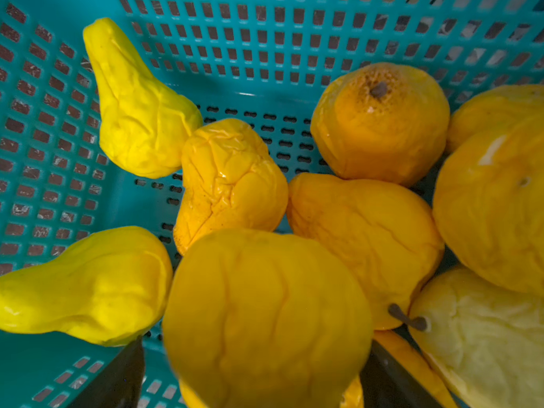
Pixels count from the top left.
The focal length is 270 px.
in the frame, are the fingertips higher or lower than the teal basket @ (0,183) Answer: lower
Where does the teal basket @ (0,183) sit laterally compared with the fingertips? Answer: left 14.2 cm
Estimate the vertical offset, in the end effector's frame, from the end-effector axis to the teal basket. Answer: up 3.0 cm
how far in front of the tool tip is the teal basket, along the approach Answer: 7.5 cm
